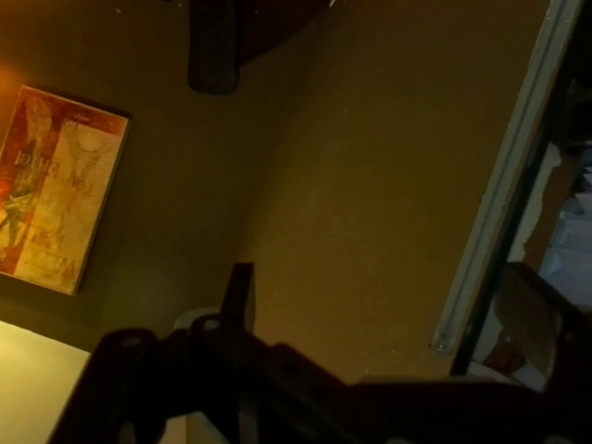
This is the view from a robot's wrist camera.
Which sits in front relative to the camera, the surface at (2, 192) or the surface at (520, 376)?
surface at (520, 376)
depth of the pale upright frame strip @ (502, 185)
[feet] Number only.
1.8
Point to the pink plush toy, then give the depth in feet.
Not found
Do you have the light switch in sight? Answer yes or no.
No
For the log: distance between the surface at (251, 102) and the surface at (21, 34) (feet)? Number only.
3.7
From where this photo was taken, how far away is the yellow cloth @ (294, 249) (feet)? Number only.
Not found
